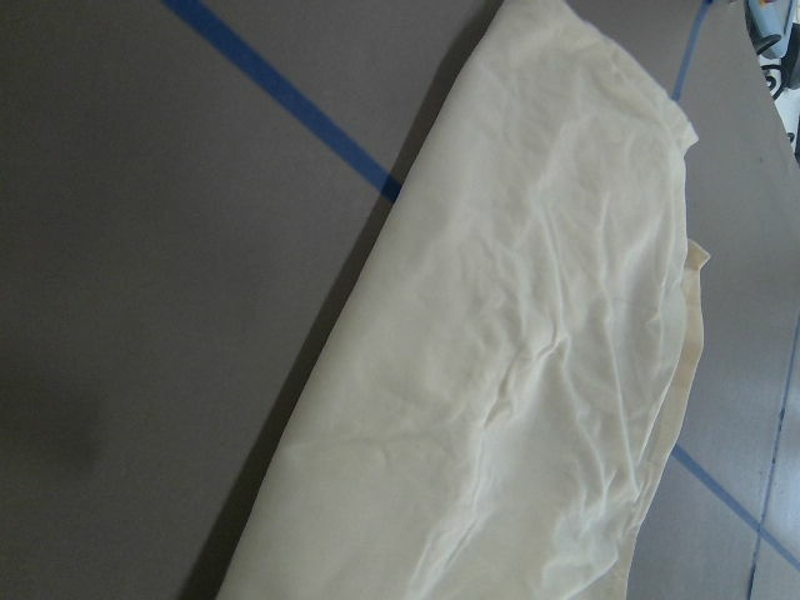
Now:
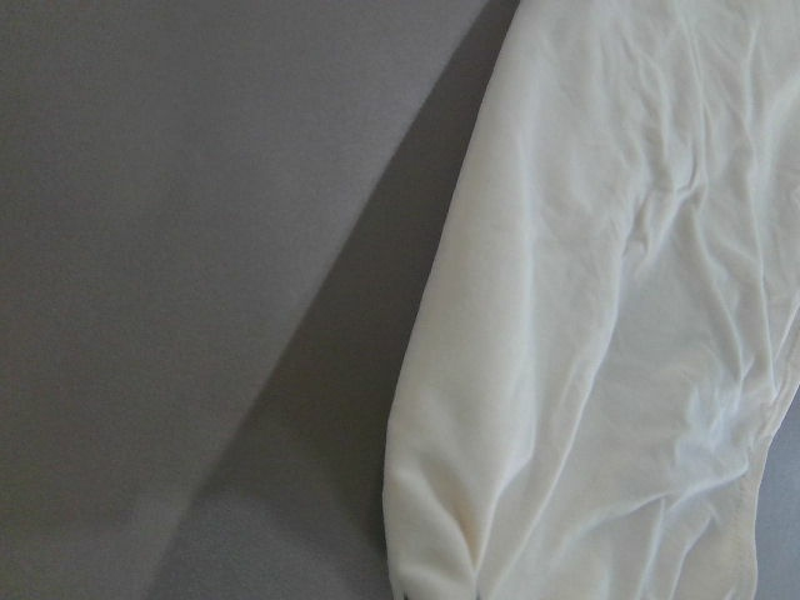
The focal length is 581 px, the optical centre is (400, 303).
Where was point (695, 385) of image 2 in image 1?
[561, 512]
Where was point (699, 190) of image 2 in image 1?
[562, 344]
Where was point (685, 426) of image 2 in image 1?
[552, 551]
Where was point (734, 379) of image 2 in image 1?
[597, 494]
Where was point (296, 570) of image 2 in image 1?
out of view
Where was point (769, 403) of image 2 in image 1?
[633, 500]
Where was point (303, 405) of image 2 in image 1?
out of view
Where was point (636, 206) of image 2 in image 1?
[502, 377]
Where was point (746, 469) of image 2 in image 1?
[613, 566]
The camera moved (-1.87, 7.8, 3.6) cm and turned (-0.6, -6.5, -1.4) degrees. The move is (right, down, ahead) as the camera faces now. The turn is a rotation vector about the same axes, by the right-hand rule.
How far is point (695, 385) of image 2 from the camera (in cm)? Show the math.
Match in image 1: (561, 512)
Lens distortion: small
With the camera's turn undone = (561, 512) rotated by (0.6, 6.5, 1.4) degrees = (628, 518)
Parallax in y = 518 - 385 = 133 px
Pixels from centre = 518 - 303 = 215 px
Depth = (focal length * move down - pixels from centre * move ahead) / parallax = (581 * 7.8 - 215 * 3.6) / 133 = (4531.8 - 774) / 133 = 3757.8 / 133 = 28.3 cm
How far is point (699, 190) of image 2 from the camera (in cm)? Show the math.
Match in image 1: (562, 344)
Lens distortion: small
With the camera's turn undone = (562, 344) rotated by (0.6, 6.5, 1.4) degrees = (634, 344)
Parallax in y = 344 - 190 = 154 px
Pixels from centre = 344 - 303 = 41 px
Depth = (focal length * move down - pixels from centre * move ahead) / parallax = (581 * 7.8 - 41 * 3.6) / 154 = (4531.8 - 147.6) / 154 = 4384.2 / 154 = 28.5 cm
